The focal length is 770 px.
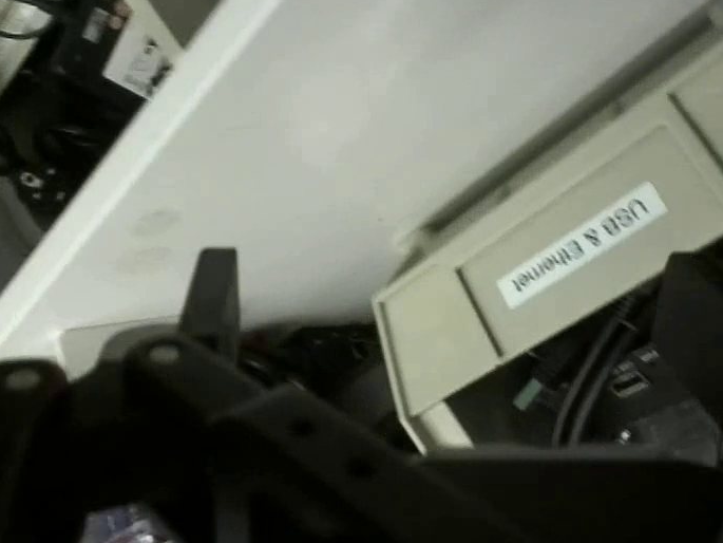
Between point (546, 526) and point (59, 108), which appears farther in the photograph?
point (59, 108)

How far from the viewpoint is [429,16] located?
25.3cm

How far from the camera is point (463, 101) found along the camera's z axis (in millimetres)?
308

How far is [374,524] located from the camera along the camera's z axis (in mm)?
75

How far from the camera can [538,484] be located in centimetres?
9.4

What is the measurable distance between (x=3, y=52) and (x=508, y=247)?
37.5 centimetres

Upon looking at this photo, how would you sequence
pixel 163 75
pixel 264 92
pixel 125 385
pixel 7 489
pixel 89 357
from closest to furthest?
pixel 7 489 → pixel 125 385 → pixel 264 92 → pixel 89 357 → pixel 163 75

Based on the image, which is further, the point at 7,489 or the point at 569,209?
the point at 569,209

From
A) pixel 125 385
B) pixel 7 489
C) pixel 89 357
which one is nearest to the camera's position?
pixel 7 489

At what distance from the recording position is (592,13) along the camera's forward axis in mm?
292

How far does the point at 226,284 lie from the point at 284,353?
315 mm

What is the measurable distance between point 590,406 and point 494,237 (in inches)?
3.27

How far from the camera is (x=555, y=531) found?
0.280 ft

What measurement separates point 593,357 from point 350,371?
0.576 feet

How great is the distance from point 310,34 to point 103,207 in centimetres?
10.2

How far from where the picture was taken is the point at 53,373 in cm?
10.6

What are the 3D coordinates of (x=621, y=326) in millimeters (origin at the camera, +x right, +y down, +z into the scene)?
(104, 22, 321)

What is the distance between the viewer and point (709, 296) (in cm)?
14.7

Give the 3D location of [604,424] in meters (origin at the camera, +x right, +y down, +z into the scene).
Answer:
(0.106, 0.067, 0.353)

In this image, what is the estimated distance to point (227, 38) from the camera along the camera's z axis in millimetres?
231

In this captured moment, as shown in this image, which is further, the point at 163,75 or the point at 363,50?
the point at 163,75

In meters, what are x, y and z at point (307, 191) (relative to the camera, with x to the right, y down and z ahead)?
(-0.023, -0.033, 0.320)

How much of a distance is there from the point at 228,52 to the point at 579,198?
0.153 metres
